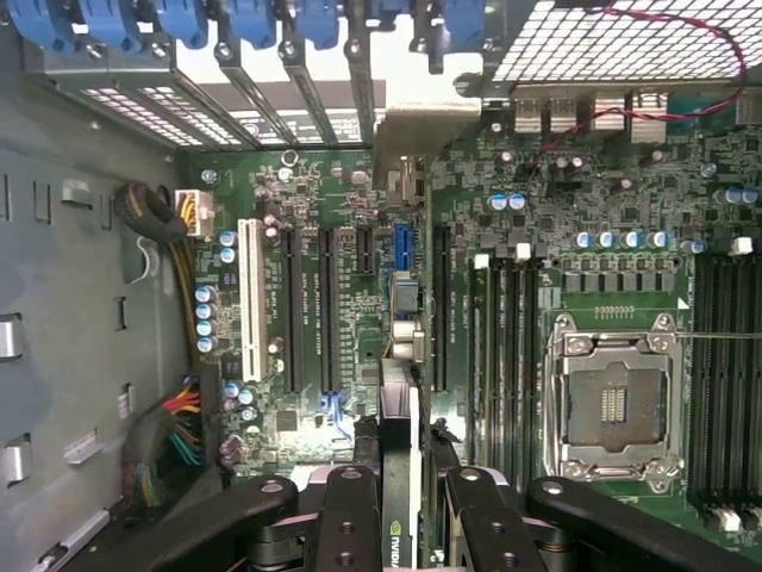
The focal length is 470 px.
Input: depth of the CPU socket
Answer in inches. A rough figure will do. Use a full sentence.
Output: Along the camera's viewing axis, the CPU socket is 10 inches out.
Input: depth of the motherboard at pixel [588, 271]
Answer in inches. A rough figure will do. Use a full sentence.
Output: Along the camera's viewing axis, the motherboard at pixel [588, 271] is 10 inches out.
Input: To grasp the CPU socket, what opening width is needed? Answer in inches. A rough figure will do. Use a full sentence.
Output: The width of the CPU socket is 3 inches.
